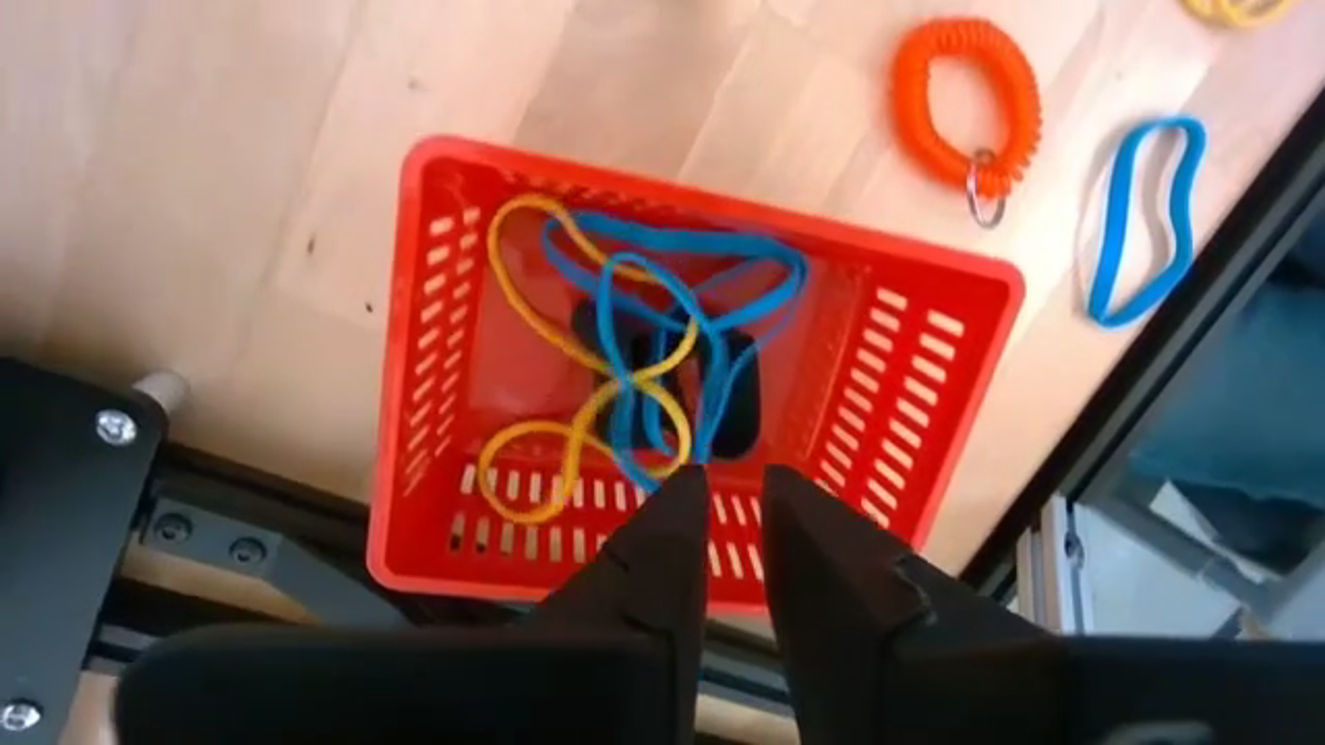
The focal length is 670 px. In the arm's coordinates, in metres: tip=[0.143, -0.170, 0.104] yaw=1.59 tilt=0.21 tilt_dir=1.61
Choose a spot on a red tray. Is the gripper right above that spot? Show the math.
Red tray: at (909, 340)
Where the gripper would land: (634, 335)
Gap right in the image ≈ 0.083 m
Gap up in the image ≈ -0.003 m
Image right, in the arm's axes = (cos(yaw), sin(yaw)) = (cos(1.59), sin(1.59)) = (-0.019, 1.000)
Image up, in the arm's axes = (-sin(yaw), cos(yaw)) = (-1.000, -0.019)
Move = gap right · image right + gap up · image up = 0.083 · (-0.019, 1.000) + (-0.003) · (-1.000, -0.019) = (0.001, 0.083) m
New position = tip + move = (0.143, -0.170) + (0.001, 0.083) = (0.144, -0.087) m
Distance to move = √(0.001² + 0.083²) = 0.083 m
Lined up (within 0.02 m)? 0.083 ≥ 0.02, so no
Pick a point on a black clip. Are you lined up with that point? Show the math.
Black clip: at (740, 412)
Where the gripper would land: (634, 335)
Gap right in the image ≈ 0.033 m
Gap up in the image ≈ -0.028 m
Image right, in the arm's axes = (cos(yaw), sin(yaw)) = (cos(1.59), sin(1.59)) = (-0.019, 1.000)
Image up, in the arm's axes = (-sin(yaw), cos(yaw)) = (-1.000, -0.019)
Move = gap right · image right + gap up · image up = 0.033 · (-0.019, 1.000) + (-0.028) · (-1.000, -0.019) = (0.027, 0.034) m
New position = tip + move = (0.143, -0.170) + (0.027, 0.034) = (0.170, -0.136) m
Distance to move = √(0.027² + 0.034²) = 0.043 m
Lined up (within 0.02 m)? 0.043 ≥ 0.02, so no
